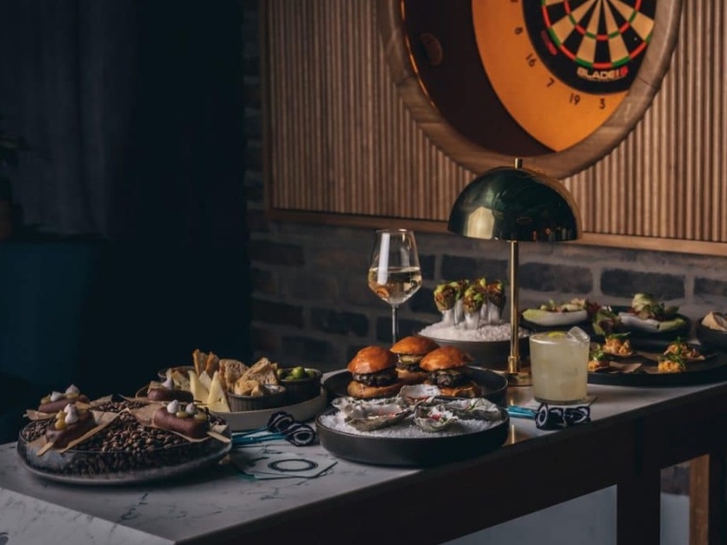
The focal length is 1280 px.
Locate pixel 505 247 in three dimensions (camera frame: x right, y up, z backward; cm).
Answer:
(36, 6, -325)

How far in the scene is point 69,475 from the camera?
171cm

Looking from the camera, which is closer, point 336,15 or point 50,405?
point 50,405

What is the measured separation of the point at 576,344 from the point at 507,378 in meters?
0.25

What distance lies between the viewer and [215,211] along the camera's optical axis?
12.6ft

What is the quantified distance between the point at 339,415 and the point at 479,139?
4.92 ft

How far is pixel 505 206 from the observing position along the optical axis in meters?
2.19

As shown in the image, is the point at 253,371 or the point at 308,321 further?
the point at 308,321

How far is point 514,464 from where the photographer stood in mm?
1956

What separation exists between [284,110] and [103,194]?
0.58 m

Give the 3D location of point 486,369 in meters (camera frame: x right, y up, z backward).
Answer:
(0.23, -0.18, -2.38)

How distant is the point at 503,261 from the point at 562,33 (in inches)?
23.0

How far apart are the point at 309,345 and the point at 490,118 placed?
92 centimetres

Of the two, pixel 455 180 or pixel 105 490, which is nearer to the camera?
pixel 105 490

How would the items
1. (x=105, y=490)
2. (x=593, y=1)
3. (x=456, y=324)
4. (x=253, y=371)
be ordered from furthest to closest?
(x=593, y=1)
(x=456, y=324)
(x=253, y=371)
(x=105, y=490)

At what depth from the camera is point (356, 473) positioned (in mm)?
1795

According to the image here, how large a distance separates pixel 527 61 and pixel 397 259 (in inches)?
43.3

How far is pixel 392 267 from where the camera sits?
7.59ft

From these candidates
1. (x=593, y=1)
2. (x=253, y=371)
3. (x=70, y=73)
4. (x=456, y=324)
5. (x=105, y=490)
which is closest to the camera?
(x=105, y=490)

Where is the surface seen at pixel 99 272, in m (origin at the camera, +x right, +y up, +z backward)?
(-0.73, 0.00, -3.52)

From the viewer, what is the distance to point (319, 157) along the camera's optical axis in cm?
363

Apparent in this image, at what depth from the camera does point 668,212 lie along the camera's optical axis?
9.38 ft

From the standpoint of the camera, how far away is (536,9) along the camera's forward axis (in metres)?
3.18
